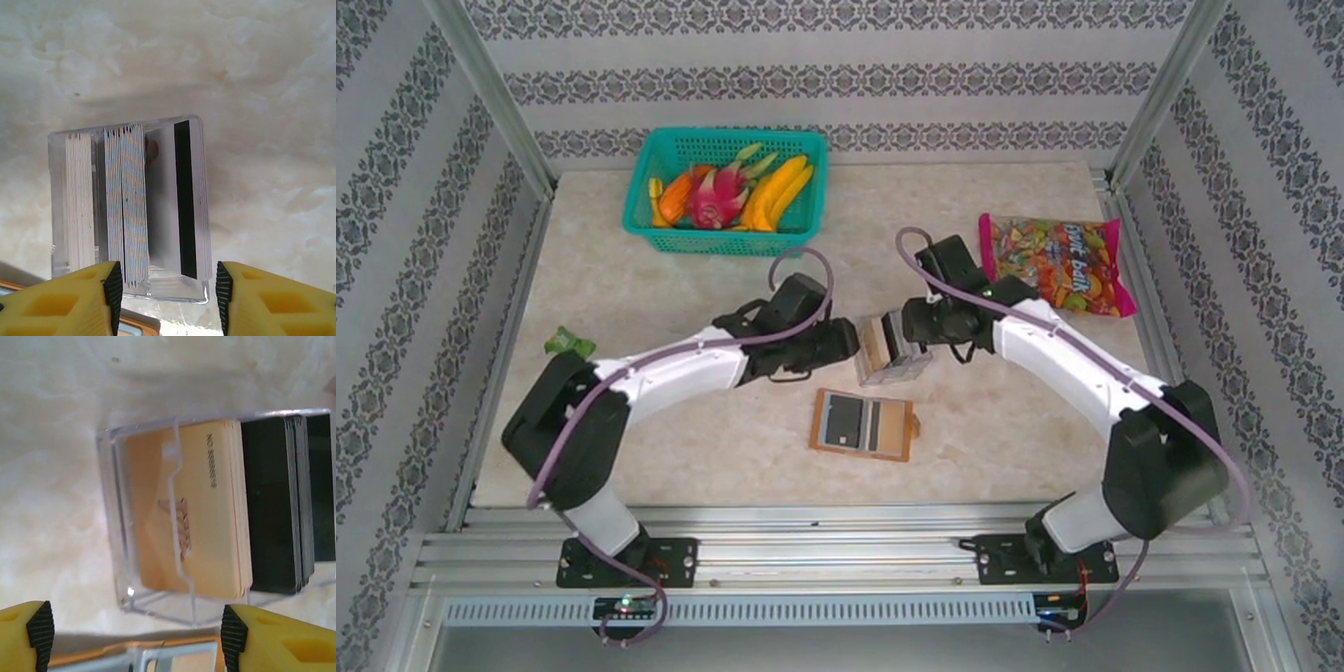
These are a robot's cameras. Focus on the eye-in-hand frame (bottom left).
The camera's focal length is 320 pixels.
Q: In this wrist-cam shot, is the credit cards located at (273, 504) on the left or the right side of the fingers?
A: right
Q: Vertically, in the tool's frame, how far is it from the tool tip's line to the credit cards located at (273, 504)?
A: 0.3 cm up
Q: How far is it, along the gripper's heading, from the fingertips to the credit cards located at (273, 504)?
A: about 7.1 cm
